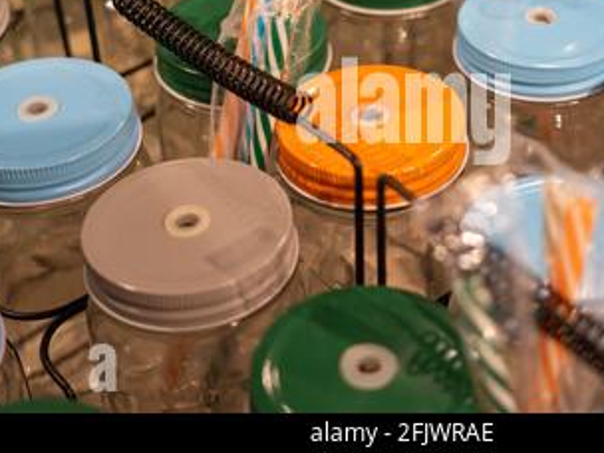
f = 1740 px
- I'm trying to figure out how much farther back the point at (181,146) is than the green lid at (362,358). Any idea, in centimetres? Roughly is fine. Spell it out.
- Sixteen centimetres.
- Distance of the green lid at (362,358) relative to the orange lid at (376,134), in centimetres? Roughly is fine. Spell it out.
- Eleven centimetres.
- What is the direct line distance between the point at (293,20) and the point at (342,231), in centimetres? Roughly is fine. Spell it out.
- Nine centimetres.
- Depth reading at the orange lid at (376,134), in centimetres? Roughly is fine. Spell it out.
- Sixty-five centimetres.
